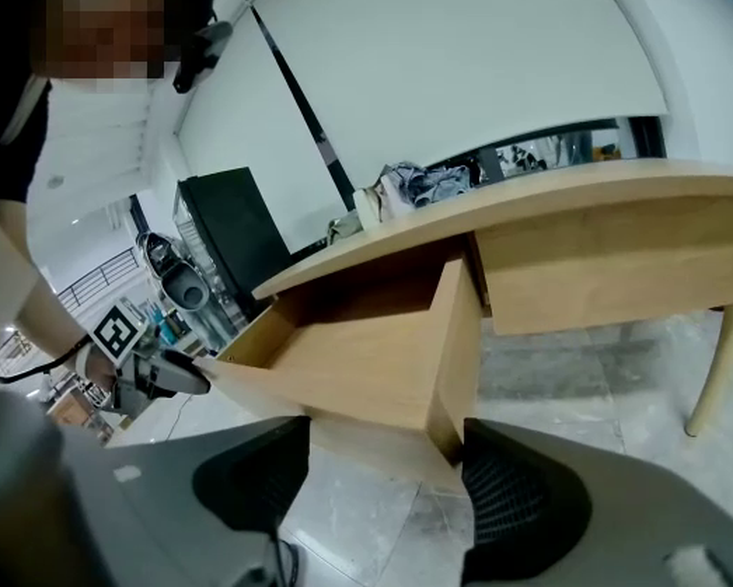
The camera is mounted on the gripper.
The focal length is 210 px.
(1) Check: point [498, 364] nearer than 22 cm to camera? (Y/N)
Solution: N
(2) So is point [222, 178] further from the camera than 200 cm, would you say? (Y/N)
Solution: N
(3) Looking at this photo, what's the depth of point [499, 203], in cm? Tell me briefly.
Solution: Maybe 12.8 cm.
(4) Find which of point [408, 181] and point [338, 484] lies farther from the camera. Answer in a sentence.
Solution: That's point [408, 181].
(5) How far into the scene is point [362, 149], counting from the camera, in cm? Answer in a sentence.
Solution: It's 110.1 cm away.
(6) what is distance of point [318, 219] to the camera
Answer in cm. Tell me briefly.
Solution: Around 141.4 cm.
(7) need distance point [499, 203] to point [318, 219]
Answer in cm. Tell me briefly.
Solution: Looks like 142.3 cm.
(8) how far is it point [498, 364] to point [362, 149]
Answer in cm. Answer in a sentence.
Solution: That's roughly 125.0 cm.
